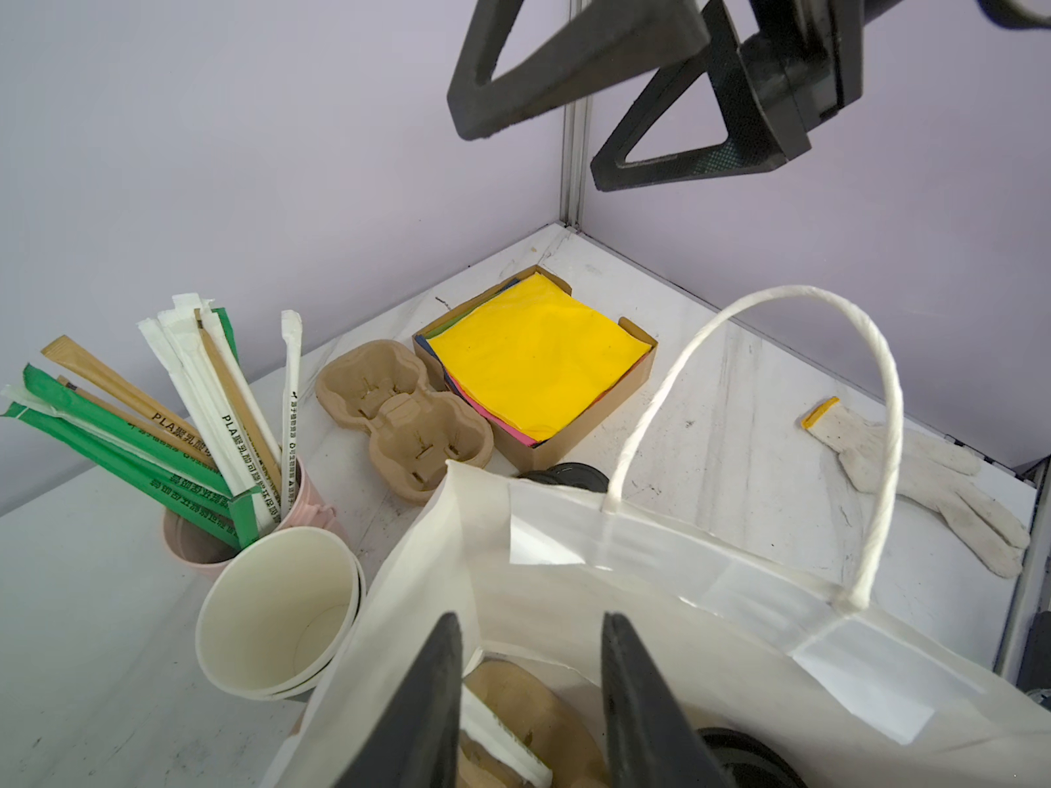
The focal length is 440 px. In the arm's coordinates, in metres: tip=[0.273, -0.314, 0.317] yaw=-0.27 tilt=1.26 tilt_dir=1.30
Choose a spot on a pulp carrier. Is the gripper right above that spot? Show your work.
Pulp carrier: at (548, 715)
Spot straight below the gripper: below the image
Offset right in the image ≈ 0.010 m
Offset up in the image ≈ 0.037 m
Image right, in the arm's axes = (cos(yaw), sin(yaw)) = (cos(-0.27), sin(-0.27)) = (0.964, -0.267)
Image up, in the arm's axes = (-sin(yaw), cos(yaw)) = (0.267, 0.964)
Move = offset right × image right + offset up × image up = 0.010 × (0.964, -0.267) + 0.037 × (0.267, 0.964) = (0.020, 0.033) m
Target = tip + move = (0.273, -0.314) + (0.020, 0.033) = (0.293, -0.281) m
Length of the move = √(0.020² + 0.033²) = 0.039 m
Lined up (within 0.02 m)? 0.039 ≥ 0.02, so no
